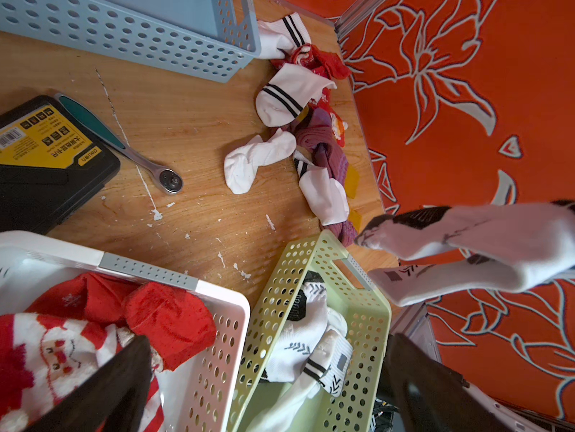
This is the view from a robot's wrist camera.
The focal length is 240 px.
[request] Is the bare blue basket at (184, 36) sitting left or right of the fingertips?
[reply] I'd say left.
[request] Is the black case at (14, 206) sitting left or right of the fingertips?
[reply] I'd say left.
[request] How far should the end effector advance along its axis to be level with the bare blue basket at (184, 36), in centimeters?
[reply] 26.9 centimeters.
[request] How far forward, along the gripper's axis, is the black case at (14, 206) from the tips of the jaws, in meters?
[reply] 0.120 meters or so.
